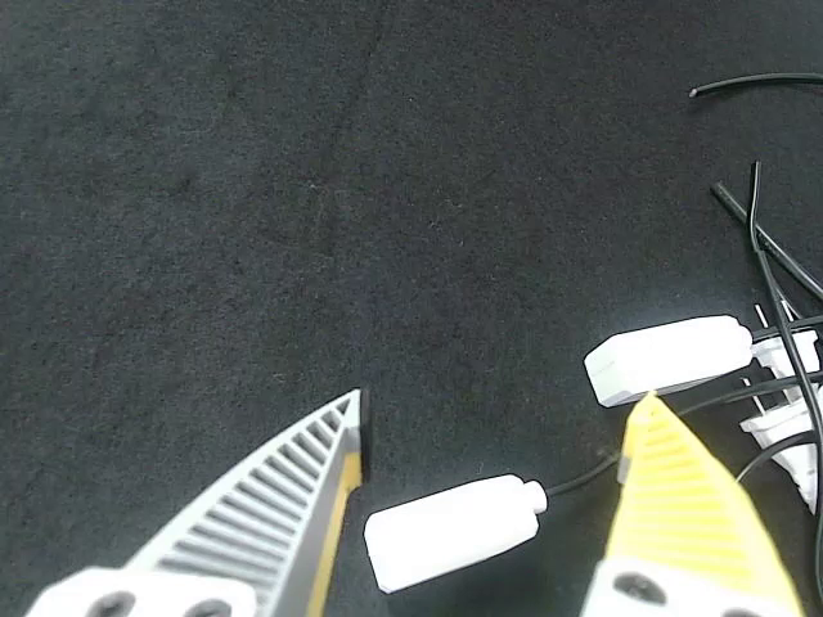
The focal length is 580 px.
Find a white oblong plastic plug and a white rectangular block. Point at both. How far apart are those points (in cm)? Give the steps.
White oblong plastic plug: pixel (450, 530), depth ~ 16.3 cm
White rectangular block: pixel (668, 357), depth ~ 19.1 cm
Offset across the image ~ 8.6 cm
Depth offset = 19.1 - 16.3 = 2.8 cm
Straight-line distance = sqrt(offset across the image**2 + depth offset**2) = sqrt(8.6**2 + 2.8**2) = 9.0 cm
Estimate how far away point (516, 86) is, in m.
0.270
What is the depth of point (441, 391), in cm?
21.0
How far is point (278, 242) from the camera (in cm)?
22.8
